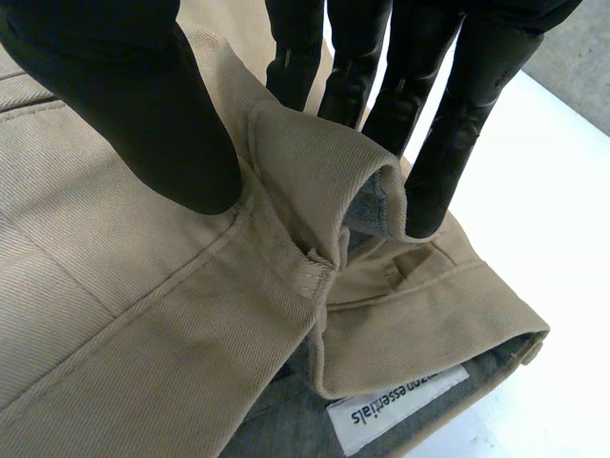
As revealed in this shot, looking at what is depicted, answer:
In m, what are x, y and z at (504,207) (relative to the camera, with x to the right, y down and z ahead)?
(0.155, -0.014, 0.284)

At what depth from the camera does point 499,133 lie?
37.7 cm

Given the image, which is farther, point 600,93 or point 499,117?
point 600,93

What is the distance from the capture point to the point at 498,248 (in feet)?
0.808

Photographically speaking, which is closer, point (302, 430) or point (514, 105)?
point (302, 430)

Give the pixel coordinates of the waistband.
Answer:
(314, 162)

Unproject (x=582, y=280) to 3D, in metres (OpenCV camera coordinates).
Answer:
(0.192, 0.037, 0.254)

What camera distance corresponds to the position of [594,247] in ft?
0.951

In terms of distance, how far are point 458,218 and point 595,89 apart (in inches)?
17.63

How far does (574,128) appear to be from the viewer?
48.6 centimetres

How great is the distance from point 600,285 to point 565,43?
44.5cm

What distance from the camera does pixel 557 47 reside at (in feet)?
1.777

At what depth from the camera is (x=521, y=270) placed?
23.8 centimetres

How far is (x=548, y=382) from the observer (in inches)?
7.33

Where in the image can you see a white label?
(396, 405)

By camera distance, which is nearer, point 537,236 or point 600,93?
point 537,236

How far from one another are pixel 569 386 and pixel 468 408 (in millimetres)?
70

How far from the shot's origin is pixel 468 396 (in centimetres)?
15.5

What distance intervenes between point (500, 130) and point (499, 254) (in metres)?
0.196
